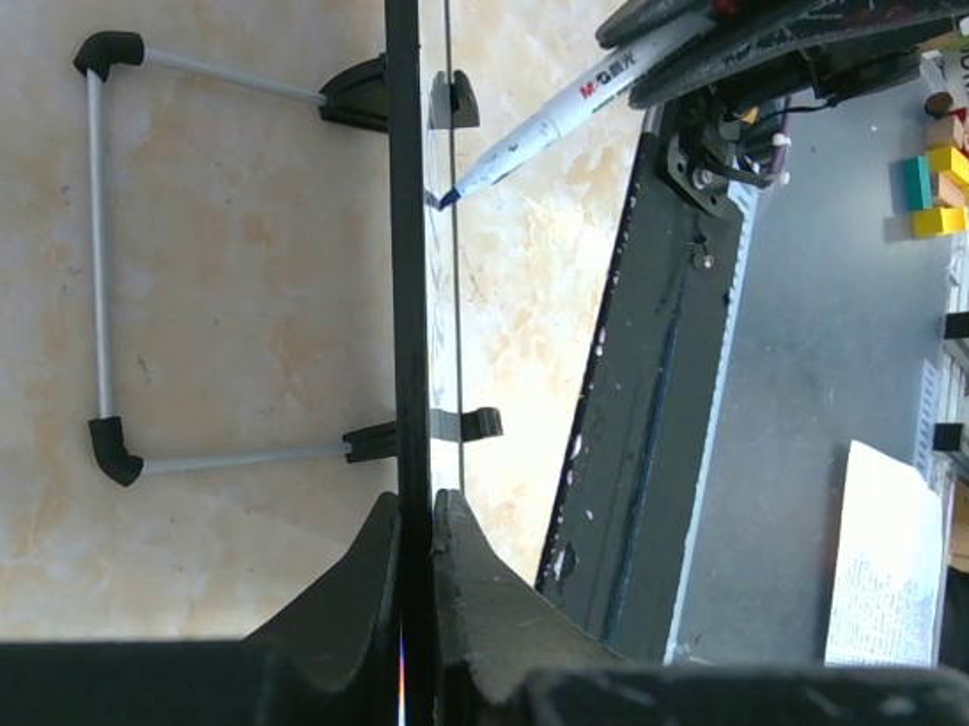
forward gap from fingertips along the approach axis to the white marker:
102 mm
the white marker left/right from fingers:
48 mm right
